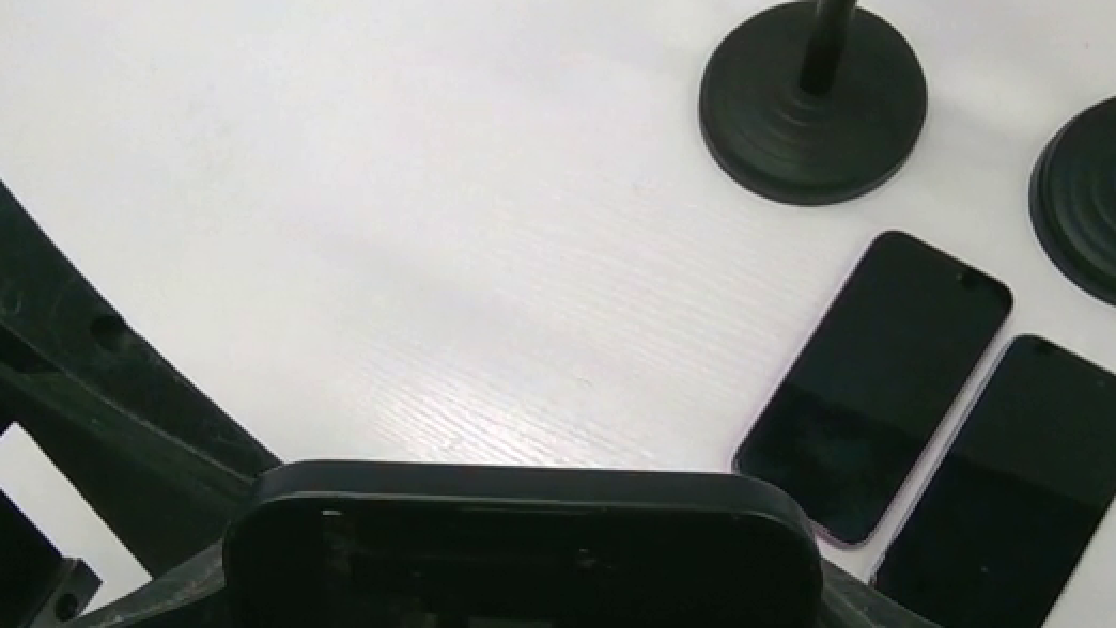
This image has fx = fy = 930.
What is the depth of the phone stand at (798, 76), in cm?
46.1
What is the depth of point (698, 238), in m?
0.462
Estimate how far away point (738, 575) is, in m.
0.105
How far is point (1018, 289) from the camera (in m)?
0.435
